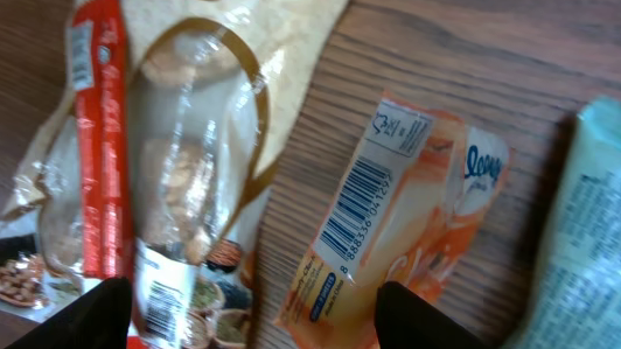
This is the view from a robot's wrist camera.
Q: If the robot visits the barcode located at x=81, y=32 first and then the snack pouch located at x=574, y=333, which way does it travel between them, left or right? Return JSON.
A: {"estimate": "right"}
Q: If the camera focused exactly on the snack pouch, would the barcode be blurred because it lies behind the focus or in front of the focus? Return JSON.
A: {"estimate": "behind the focus"}
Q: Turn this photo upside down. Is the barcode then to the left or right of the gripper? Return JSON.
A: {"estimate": "right"}
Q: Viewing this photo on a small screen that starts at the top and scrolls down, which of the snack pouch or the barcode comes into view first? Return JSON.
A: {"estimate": "the barcode"}
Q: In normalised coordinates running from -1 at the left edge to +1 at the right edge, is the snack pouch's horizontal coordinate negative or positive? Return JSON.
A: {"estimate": "positive"}
